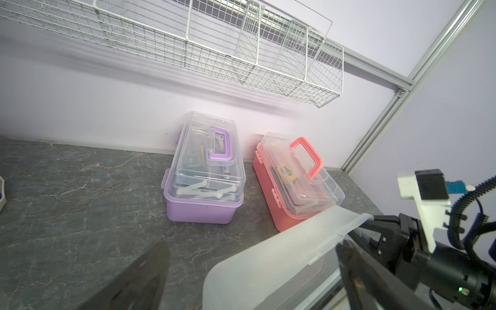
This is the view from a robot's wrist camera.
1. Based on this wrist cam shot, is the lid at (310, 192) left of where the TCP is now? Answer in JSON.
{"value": false}
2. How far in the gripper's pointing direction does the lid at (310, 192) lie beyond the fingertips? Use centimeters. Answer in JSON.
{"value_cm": 24.1}
